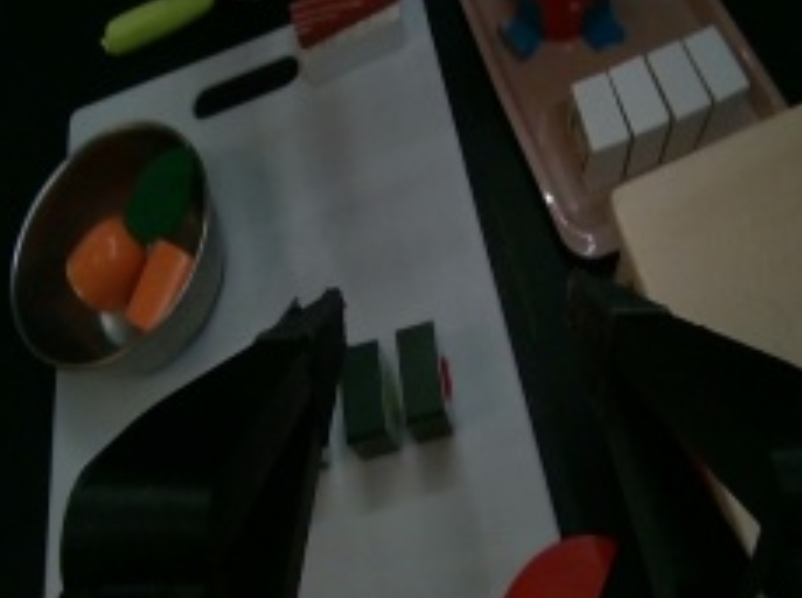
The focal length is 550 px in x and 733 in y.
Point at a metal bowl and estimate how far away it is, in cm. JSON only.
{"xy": [99, 176], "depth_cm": 35.3}
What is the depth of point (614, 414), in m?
0.122
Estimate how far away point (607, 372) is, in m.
0.123
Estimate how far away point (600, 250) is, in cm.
32.3
